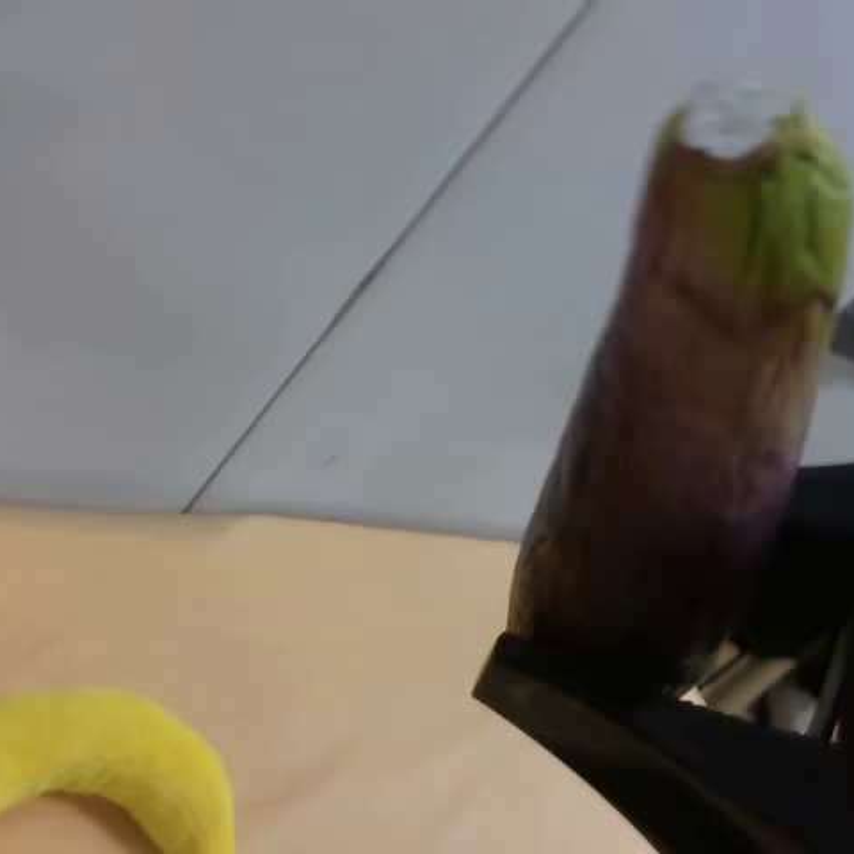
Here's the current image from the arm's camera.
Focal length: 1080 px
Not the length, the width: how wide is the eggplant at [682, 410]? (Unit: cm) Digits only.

3.3

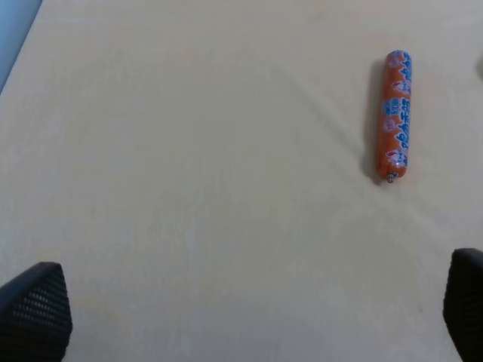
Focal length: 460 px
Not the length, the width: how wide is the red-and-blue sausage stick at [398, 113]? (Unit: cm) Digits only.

2.7

